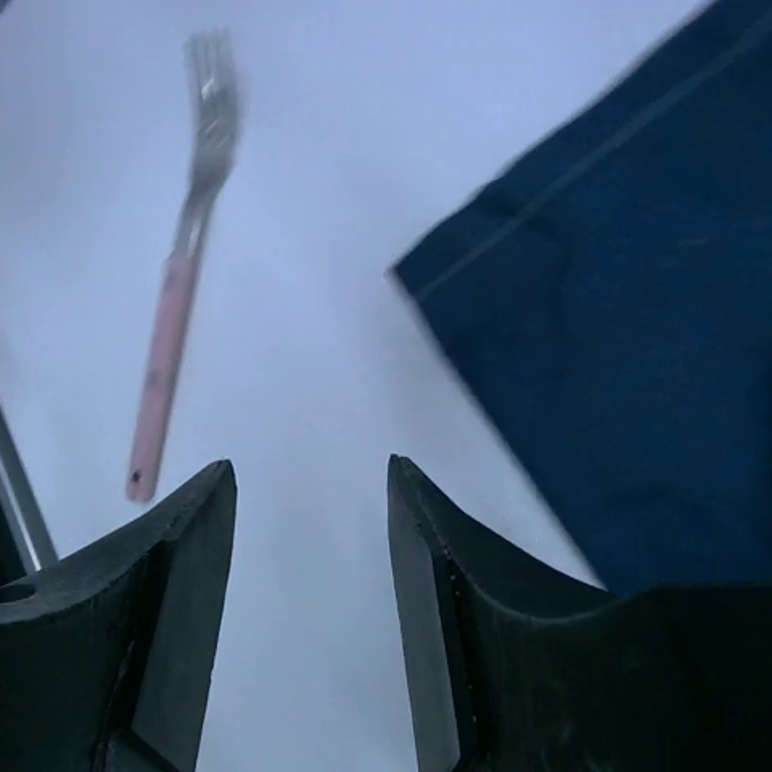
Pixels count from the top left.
Prompt: Measured only along the gripper's pointing direction, how far away from the fingertips is the fork (centimeters)?
Response: ~24.5 cm.

Prompt: The fork, left or right of the fingertips, and how much (centimeters)?
Response: 5.4 cm left.

